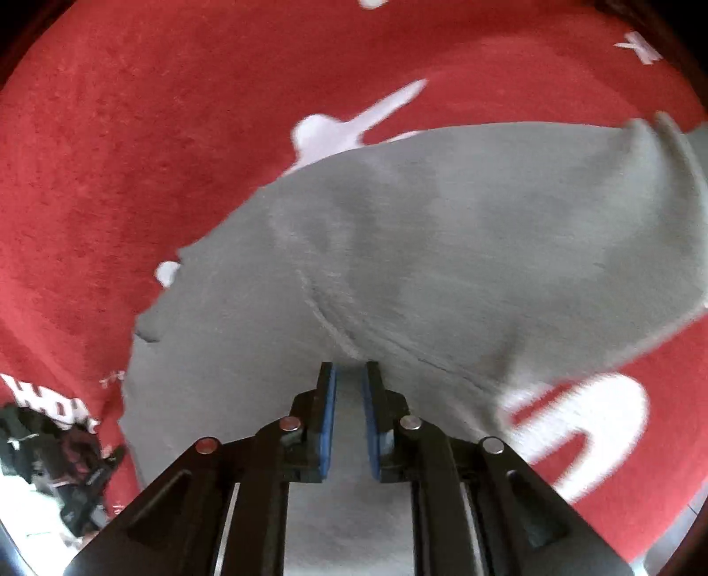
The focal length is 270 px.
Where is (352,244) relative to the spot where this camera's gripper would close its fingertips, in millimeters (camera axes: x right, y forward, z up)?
(0, 13, 66)

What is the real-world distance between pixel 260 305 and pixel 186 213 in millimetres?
97

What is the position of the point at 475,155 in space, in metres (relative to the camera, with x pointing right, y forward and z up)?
(0.067, 0.120, 0.078)

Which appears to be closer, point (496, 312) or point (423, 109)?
point (496, 312)

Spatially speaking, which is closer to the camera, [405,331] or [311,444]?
[311,444]

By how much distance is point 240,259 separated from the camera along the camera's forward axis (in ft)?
0.582

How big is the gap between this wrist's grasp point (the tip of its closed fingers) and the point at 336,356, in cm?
1.2

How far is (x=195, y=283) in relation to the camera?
19.6cm

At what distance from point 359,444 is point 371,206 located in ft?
0.397

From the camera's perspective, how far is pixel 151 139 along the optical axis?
106 millimetres

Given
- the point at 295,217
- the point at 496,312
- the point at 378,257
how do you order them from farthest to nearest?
the point at 295,217 → the point at 378,257 → the point at 496,312

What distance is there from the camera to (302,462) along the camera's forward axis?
71mm

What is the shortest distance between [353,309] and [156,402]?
0.213 metres

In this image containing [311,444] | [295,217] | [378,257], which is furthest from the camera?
[295,217]

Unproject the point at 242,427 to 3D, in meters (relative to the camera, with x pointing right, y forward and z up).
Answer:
(-0.066, 0.145, -0.078)

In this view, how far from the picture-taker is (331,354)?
0.133 m

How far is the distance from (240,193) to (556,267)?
0.208m

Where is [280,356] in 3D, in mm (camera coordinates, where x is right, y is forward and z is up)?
(-39, 146, -31)

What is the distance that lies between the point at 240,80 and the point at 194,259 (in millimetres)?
148

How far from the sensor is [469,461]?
0.223 ft

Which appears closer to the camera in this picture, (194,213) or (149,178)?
(149,178)

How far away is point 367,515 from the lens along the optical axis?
0.334ft

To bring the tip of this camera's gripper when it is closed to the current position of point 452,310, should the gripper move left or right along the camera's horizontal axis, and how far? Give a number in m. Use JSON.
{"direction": "right", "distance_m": 0.044}

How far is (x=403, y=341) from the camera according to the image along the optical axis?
12.0 centimetres

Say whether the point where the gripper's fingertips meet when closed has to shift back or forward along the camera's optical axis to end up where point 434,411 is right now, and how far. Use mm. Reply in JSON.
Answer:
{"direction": "back", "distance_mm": 23}

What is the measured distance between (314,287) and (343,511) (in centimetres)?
12.1

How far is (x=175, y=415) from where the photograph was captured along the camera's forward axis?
0.178 m
